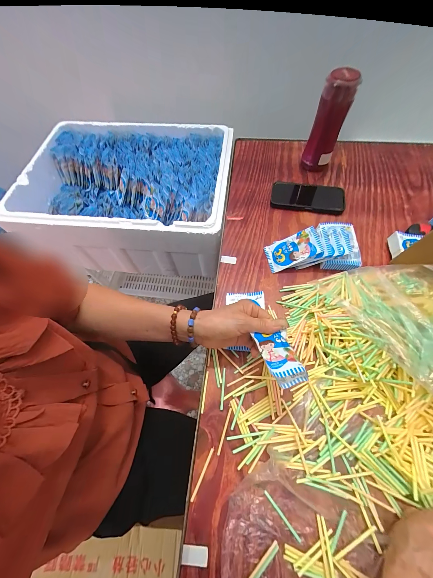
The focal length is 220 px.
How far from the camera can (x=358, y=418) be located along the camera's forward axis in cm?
32.7

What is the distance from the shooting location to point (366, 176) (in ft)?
1.852

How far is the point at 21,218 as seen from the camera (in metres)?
0.528

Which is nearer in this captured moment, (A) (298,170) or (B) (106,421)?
(B) (106,421)

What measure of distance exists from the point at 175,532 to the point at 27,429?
0.587 m

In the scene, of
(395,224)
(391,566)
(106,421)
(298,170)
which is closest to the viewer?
(391,566)

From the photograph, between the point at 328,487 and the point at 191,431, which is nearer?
the point at 328,487

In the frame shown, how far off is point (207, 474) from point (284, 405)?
14.4 cm

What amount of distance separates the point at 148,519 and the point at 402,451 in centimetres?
41.6

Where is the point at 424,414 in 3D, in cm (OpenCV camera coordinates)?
(28.9, 17.4, 30.7)

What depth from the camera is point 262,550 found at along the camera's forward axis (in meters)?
0.268

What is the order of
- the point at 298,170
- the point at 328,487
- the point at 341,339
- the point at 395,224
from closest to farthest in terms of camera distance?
1. the point at 328,487
2. the point at 341,339
3. the point at 395,224
4. the point at 298,170

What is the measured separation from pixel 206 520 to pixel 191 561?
4.1 cm

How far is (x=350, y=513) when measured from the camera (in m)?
0.280

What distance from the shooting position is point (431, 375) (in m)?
0.277

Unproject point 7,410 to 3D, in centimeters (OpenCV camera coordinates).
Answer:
(-18.0, 10.4, 19.0)

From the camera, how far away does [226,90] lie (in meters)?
0.418

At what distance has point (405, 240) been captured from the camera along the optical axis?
1.447 ft

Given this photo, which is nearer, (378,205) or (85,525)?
(85,525)

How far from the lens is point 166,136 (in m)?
0.706

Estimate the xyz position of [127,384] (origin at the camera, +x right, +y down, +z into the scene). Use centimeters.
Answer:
(-15.0, 16.1, 37.0)

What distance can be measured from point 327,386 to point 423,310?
183 mm

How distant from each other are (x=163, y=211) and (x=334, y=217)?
0.438 m
